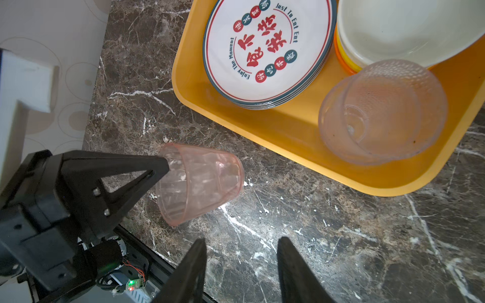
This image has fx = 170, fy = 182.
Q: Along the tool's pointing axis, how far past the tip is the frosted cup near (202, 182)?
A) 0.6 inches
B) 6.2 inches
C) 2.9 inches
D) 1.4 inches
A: C) 2.9 inches
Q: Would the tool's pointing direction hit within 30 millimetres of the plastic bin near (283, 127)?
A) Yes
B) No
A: B) No
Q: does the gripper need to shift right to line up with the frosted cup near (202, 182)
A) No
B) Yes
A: A) No
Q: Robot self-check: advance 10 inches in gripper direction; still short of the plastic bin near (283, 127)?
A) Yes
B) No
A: B) No
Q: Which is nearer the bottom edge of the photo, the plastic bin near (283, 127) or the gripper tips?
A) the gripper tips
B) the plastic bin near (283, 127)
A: A) the gripper tips
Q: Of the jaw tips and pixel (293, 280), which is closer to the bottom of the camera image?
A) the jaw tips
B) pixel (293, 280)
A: B) pixel (293, 280)
